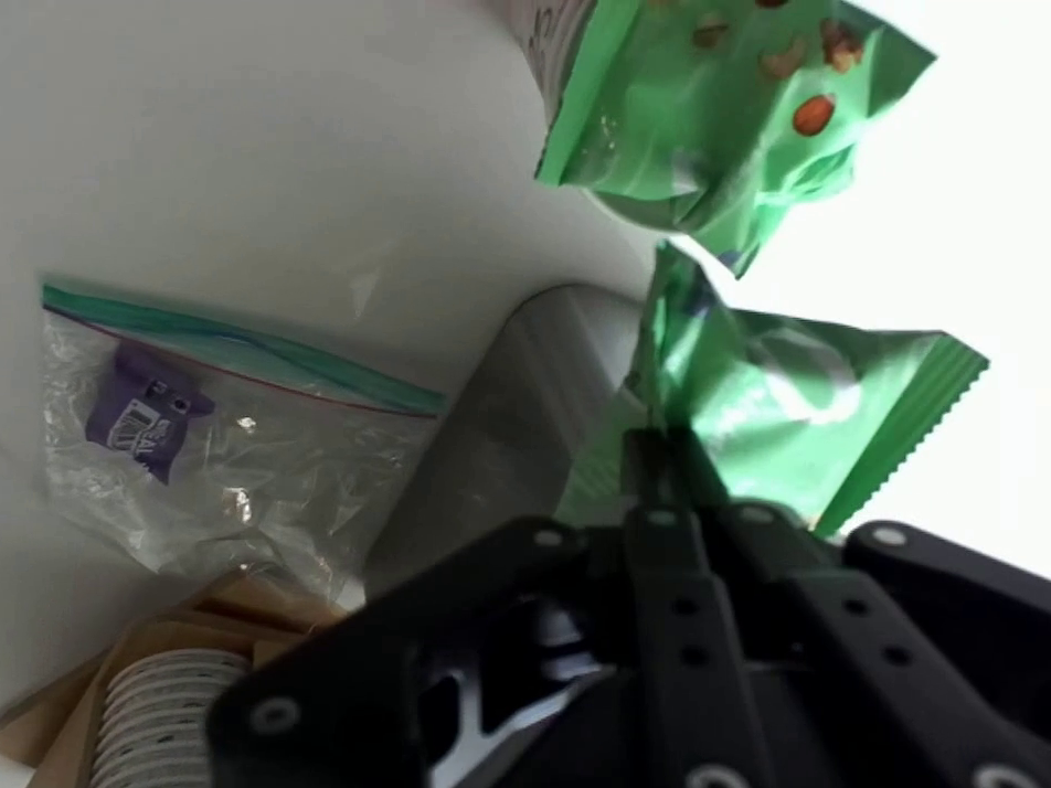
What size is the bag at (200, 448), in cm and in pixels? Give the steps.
True span ≈ 17.3 cm
Opposite edges: (45, 417), (400, 490)
Span in pixels = √((400 - 45)² + (490 - 417)²) = 362 px
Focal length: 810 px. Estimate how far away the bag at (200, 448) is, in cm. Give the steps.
Depth = focal length · true span / span in pixels = 810 · 17.3 / 362 = 38.7 cm
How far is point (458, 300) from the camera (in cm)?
39.1
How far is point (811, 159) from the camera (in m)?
0.19
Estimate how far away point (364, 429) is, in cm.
40.2
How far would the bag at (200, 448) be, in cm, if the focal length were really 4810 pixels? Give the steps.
Depth = focal length · true span / span in pixels = 4810 · 17.3 / 362 = 229.9 cm
